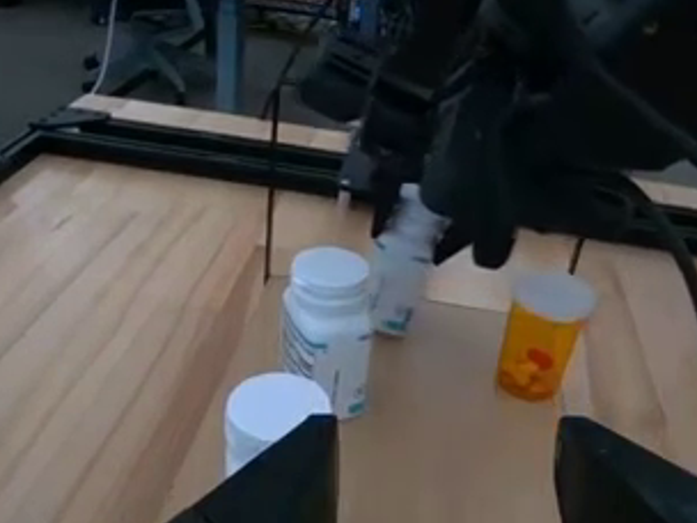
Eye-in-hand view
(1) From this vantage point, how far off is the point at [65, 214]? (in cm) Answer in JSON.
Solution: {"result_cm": 66.8}
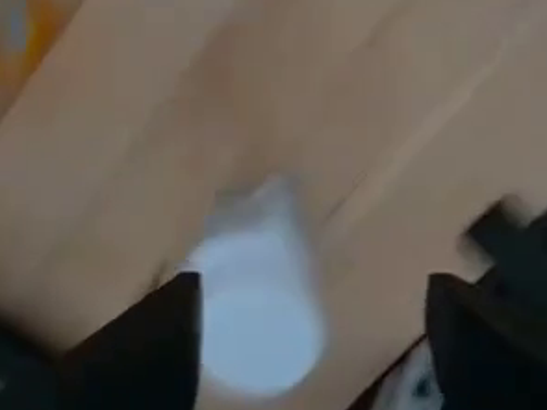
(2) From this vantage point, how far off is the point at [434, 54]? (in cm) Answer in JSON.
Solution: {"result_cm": 25.4}
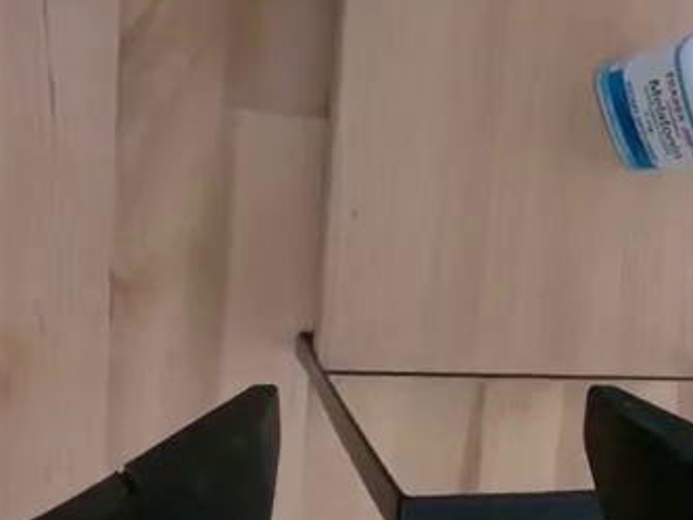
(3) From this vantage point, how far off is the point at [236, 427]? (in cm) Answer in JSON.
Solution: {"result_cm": 8.6}
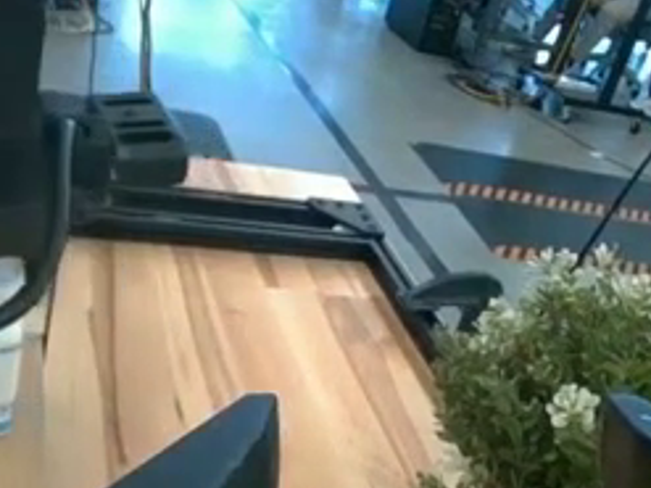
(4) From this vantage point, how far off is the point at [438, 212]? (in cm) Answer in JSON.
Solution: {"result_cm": 324.8}
